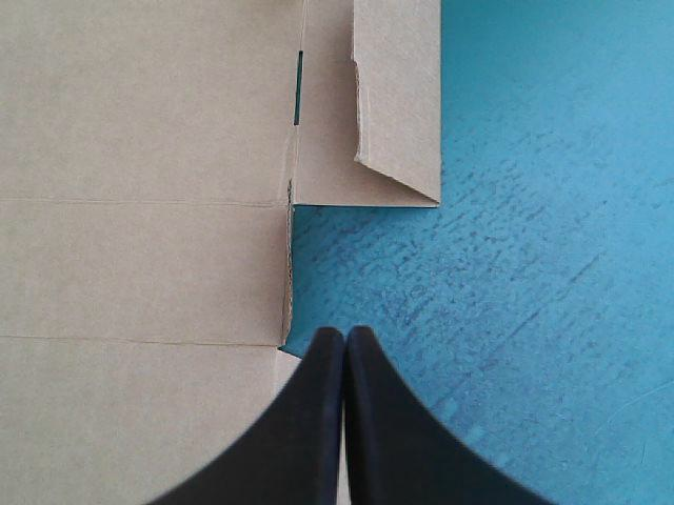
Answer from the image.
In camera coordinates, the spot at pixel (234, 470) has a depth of 66 mm.
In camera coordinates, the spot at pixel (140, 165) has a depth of 379 mm.
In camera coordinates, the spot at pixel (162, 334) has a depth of 350 mm.
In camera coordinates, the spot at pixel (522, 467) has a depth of 319 mm.
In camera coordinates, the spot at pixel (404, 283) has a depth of 348 mm.
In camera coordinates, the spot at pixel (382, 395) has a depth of 88 mm.
